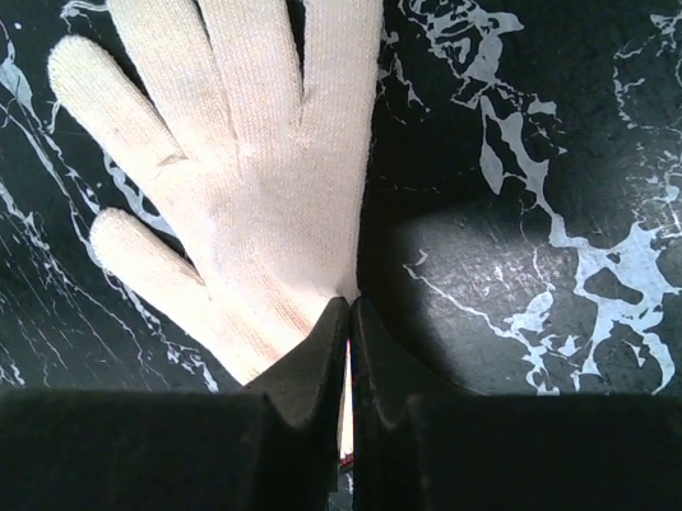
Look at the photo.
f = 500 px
Prompt: Check which of pixel (645, 166) and pixel (119, 129) is farther from the camera.
Response: Pixel (119, 129)

Prompt: Check which of pixel (474, 477) and pixel (611, 156) is farther from the camera.
Response: Pixel (611, 156)

Prompt: Check which of pixel (574, 93) and pixel (216, 297) is farther from the camera.
Response: Pixel (216, 297)

Prompt: Is the gap between the camera and pixel (115, 46) smaller than 0.07 metres?
Response: No

Prompt: Measure the straight-line distance from pixel (216, 297) to pixel (474, 477).
Response: 0.188 metres

